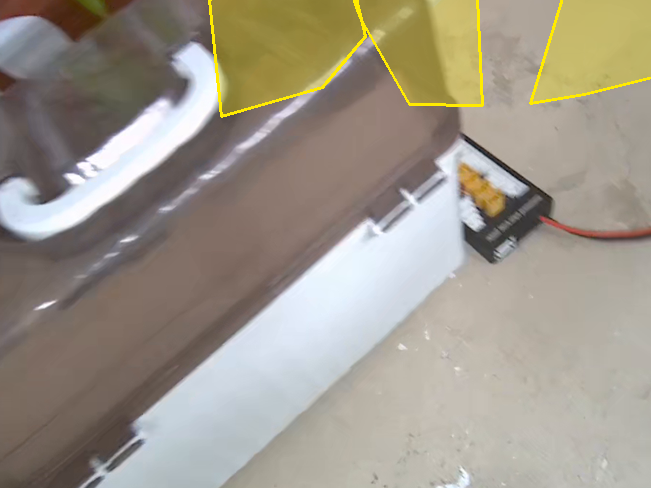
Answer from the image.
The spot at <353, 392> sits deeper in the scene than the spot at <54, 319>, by one hundred fifty-two millimetres.
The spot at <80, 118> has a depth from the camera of two hundred seventy-two millimetres.
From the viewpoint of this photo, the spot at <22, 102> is three hundred two millimetres away.
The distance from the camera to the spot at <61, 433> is two hundred fifty millimetres.
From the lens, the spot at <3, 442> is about two hundred thirty-six millimetres away.
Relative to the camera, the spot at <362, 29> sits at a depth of two hundred thirty-four millimetres.
